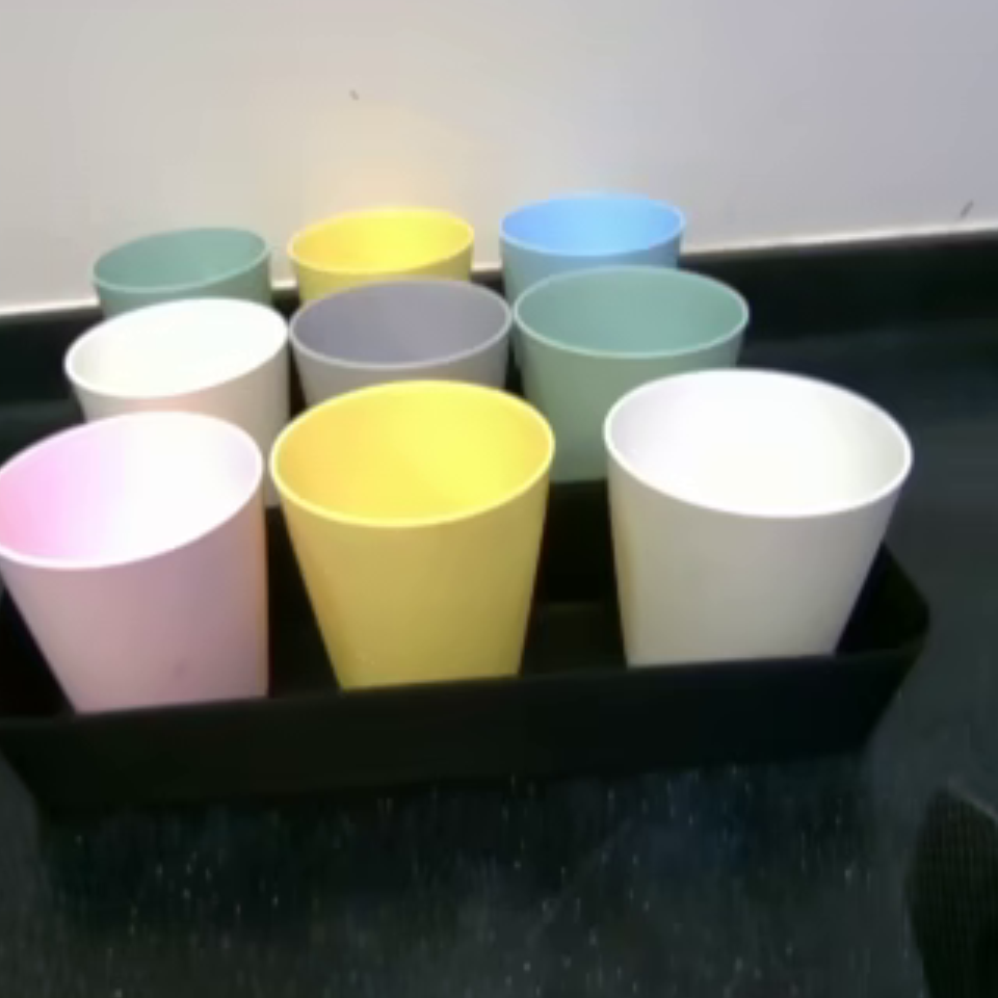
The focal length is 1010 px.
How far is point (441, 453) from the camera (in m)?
0.29
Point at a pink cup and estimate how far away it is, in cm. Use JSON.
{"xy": [120, 509], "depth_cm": 29.5}
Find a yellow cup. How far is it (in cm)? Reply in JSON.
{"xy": [410, 466], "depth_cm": 29.7}
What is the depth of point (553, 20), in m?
0.42
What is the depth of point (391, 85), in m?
0.44
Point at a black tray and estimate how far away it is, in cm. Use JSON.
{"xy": [591, 715], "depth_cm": 26.4}
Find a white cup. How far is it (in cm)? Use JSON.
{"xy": [756, 453], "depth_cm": 28.3}
